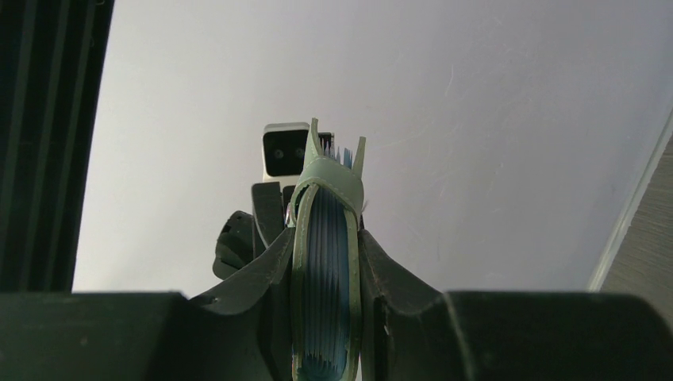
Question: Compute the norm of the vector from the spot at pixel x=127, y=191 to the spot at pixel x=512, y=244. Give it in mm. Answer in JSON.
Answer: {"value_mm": 729}

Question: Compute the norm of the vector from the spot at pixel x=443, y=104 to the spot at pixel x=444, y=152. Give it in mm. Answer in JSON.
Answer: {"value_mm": 82}

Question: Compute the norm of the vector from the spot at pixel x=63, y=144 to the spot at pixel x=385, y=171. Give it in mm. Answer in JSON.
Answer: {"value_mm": 895}

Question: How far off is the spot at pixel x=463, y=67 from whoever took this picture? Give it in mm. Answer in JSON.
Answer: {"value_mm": 568}

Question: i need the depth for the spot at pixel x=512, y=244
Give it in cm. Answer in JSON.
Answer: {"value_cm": 60.5}

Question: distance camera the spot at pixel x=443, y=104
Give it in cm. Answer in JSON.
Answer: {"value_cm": 58.2}

